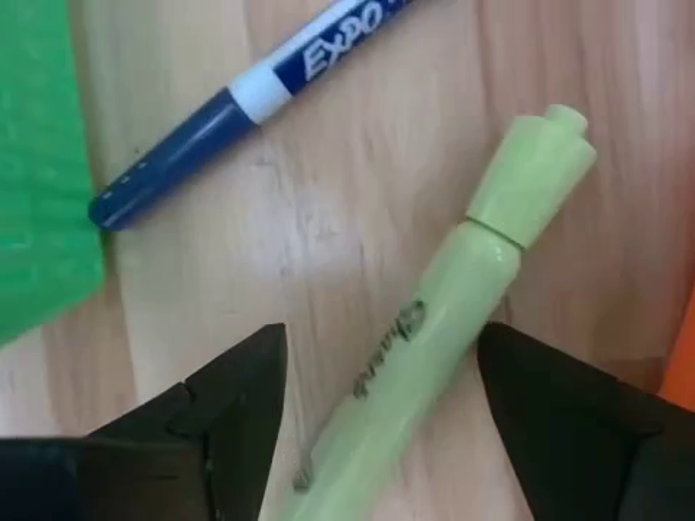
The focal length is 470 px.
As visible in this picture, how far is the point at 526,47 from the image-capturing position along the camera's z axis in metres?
0.105

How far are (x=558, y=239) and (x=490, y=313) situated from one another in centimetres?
2.5

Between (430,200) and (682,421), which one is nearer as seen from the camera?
(682,421)

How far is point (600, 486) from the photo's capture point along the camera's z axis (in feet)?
0.215

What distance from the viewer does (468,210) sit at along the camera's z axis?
0.099 m

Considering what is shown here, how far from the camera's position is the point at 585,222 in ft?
0.344

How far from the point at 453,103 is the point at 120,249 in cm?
9.2

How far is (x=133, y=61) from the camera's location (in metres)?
0.120

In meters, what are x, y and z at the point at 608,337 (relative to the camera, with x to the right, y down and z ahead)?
(0.059, 0.018, 0.106)

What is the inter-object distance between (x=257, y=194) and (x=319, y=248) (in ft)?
0.067

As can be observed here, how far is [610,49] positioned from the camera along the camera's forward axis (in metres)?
0.102

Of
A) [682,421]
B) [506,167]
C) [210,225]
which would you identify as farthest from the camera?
[210,225]

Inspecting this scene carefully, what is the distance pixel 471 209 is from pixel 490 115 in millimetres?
25

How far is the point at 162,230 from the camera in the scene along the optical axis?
0.121m

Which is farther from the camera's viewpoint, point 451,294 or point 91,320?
point 91,320

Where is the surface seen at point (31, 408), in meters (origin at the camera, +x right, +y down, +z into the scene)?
(-0.090, 0.042, 0.131)

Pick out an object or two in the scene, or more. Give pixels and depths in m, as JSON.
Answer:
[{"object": "yellow-green highlighter", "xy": [437, 326], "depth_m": 0.096}]

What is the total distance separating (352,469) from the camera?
9.9cm
